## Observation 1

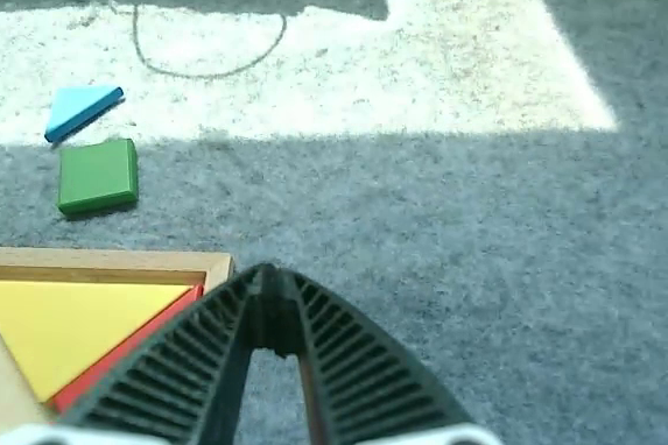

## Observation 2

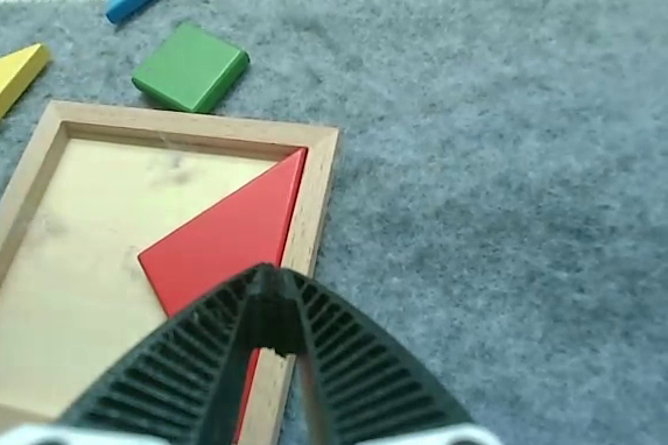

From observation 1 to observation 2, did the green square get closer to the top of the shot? yes
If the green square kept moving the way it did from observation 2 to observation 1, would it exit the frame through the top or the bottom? the bottom
